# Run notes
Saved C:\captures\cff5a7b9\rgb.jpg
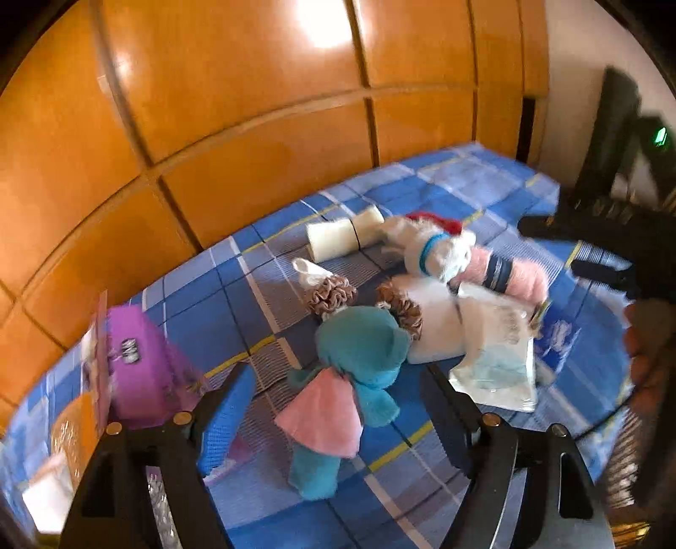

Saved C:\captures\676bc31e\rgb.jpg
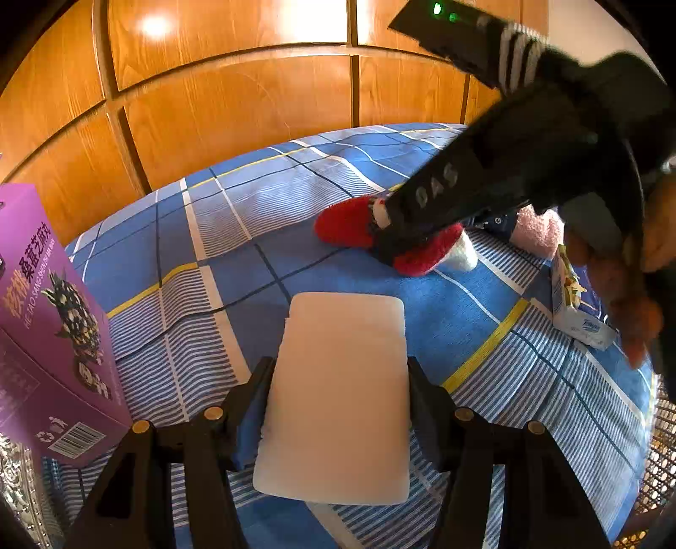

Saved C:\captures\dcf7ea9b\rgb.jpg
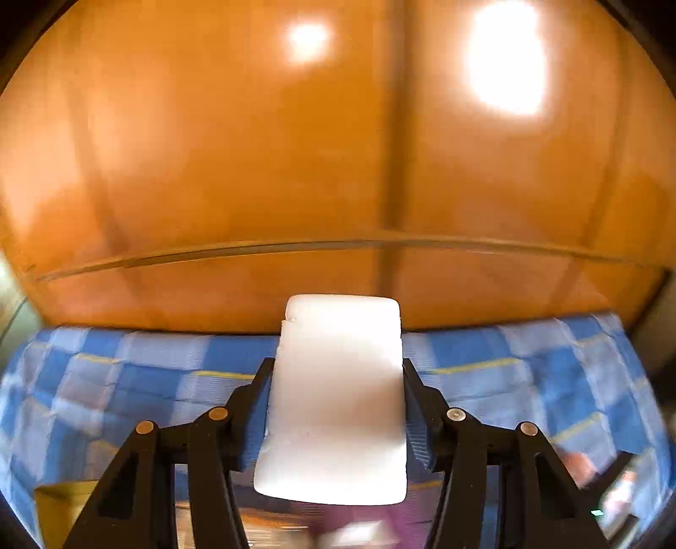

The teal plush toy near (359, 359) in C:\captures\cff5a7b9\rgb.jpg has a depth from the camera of 17.2 cm.
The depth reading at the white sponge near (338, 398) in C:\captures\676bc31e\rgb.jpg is 9.7 cm.
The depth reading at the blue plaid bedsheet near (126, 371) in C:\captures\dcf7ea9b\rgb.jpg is 31.9 cm.
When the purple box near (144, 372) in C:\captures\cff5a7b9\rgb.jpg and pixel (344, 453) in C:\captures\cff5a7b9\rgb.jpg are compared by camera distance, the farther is pixel (344, 453) in C:\captures\cff5a7b9\rgb.jpg.
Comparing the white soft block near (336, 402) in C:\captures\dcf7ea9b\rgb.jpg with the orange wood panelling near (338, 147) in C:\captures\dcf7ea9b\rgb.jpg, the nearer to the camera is the white soft block.
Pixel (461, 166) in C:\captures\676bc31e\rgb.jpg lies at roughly 6.1 cm from the camera.
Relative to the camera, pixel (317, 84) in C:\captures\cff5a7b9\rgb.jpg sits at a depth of 32.2 cm.
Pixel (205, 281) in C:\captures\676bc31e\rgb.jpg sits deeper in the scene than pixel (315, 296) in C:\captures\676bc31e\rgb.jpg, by 3.0 cm.
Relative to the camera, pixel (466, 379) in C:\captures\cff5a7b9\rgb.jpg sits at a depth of 17.7 cm.
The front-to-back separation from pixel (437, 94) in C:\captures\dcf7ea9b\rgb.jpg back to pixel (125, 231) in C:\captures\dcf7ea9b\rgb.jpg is 7.9 cm.
